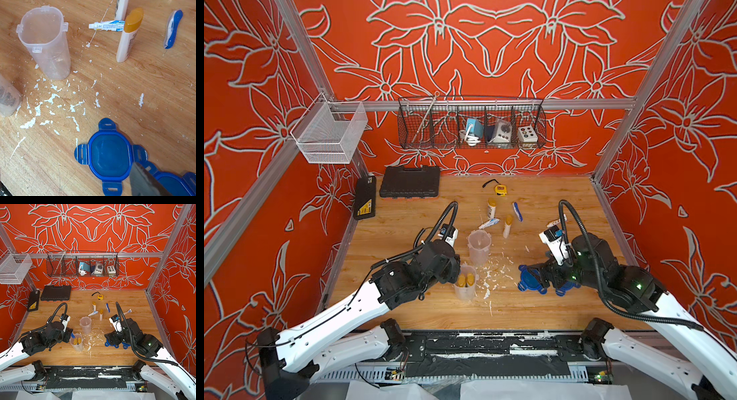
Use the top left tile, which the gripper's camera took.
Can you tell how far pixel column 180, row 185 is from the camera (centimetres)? 29.7 centimetres
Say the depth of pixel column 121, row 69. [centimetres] 36.5 centimetres
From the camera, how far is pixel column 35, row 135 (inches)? 12.3 inches
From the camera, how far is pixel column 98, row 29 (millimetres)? 390 millimetres
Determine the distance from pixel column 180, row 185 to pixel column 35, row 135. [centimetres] 27.0 centimetres
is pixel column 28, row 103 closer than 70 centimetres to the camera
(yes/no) Yes
